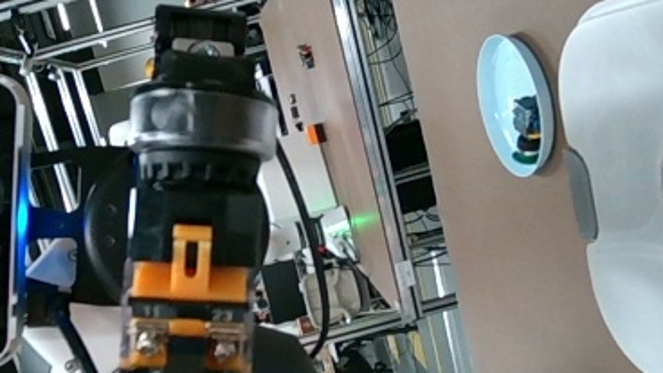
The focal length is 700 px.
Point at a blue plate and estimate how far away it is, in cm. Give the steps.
Location: (512, 81)
Opposite edges: (504, 36), (527, 175)
Apparent size = sqrt((527 - 504)^2 + (175 - 36)^2) = 141 px
Physical size: about 17.4 cm
Depth = focal length * physical size / apparent size = 700 * 17.4 / 141 = 86.4 cm
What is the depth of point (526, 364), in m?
1.095
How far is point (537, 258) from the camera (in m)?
0.954
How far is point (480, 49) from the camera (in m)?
0.990
